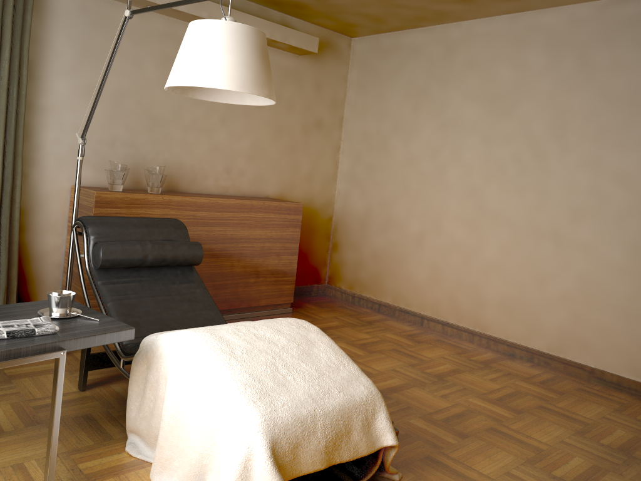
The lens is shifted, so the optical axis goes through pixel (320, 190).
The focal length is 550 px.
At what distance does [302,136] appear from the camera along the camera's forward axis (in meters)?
4.98

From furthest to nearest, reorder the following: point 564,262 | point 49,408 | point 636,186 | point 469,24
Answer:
point 469,24, point 564,262, point 636,186, point 49,408

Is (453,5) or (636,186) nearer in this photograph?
(636,186)

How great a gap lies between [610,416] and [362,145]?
2.94 m

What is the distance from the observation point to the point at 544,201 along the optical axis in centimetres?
383

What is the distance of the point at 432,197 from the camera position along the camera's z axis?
452 cm

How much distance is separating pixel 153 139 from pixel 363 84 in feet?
6.77

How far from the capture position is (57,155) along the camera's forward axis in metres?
3.59

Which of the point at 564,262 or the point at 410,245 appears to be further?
the point at 410,245

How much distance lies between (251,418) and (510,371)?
2418mm

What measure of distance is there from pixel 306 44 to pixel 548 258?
8.26 ft

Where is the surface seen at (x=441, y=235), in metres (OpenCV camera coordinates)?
(0.97, 0.36, 4.44)

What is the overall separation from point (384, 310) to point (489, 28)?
247cm

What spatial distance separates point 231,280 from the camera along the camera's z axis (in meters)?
4.07

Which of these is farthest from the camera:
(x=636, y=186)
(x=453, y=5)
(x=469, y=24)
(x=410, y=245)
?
(x=410, y=245)

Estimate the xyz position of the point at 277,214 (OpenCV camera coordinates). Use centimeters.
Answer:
(-33, 19, 430)

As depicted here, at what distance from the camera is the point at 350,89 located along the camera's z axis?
527 cm

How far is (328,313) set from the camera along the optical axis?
182 inches

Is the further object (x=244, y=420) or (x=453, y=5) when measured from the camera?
(x=453, y=5)

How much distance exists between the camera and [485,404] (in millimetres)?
2984

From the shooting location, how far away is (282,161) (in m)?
4.85

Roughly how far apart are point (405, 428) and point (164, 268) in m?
1.45

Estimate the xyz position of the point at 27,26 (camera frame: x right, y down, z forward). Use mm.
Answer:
(-1696, -949, 3198)
